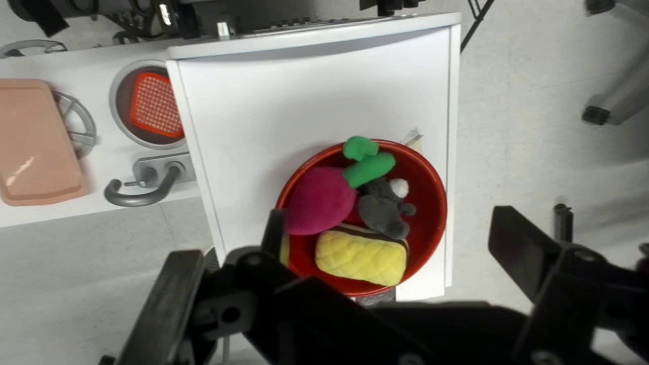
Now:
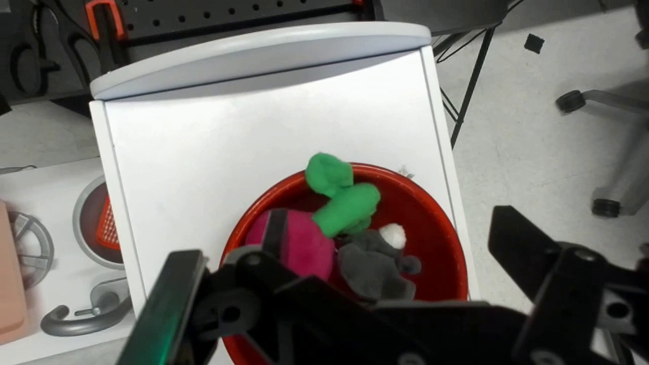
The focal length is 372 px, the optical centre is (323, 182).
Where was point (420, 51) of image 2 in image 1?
[449, 29]
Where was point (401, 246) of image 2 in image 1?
[404, 196]
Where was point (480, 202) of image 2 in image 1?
[480, 99]
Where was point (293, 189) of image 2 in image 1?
[332, 155]
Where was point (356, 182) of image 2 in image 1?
[379, 152]
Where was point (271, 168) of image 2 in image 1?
[311, 123]
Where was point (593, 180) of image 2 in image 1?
[593, 87]
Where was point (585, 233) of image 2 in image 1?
[569, 135]
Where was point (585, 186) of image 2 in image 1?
[583, 92]
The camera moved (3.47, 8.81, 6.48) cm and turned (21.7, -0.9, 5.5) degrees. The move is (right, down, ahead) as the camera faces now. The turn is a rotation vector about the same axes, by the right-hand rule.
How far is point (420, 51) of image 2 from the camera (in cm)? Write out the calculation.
In image 1: (449, 29)
Lens distortion: small
With the camera's turn undone = (449, 29) rotated by (-21.7, 0.9, -5.5) degrees = (438, 167)
Parallax in y = 167 - 51 = 116 px
Pixels from centre = 167 - 182 = -15 px
Depth = (focal length · move down - pixels from centre · move ahead) / parallax = (372 · 8.81 - (-15) · 6.48) / 116 = (3277.32 - (-97.2)) / 116 = 3374.52 / 116 = 29.1 cm
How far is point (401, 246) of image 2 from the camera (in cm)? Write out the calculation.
In image 1: (404, 196)
Lens distortion: small
With the camera's turn undone = (404, 196) rotated by (-21.7, 0.9, -5.5) degrees = (426, 337)
Parallax in y = 337 - 246 = 91 px
Pixels from centre = 337 - 182 = 155 px
Depth = (focal length · move down - pixels from centre · move ahead) / parallax = (372 · 8.81 - 155 · 6.48) / 91 = (3277.32 - 1004.4) / 91 = 2272.92 / 91 = 25.0 cm
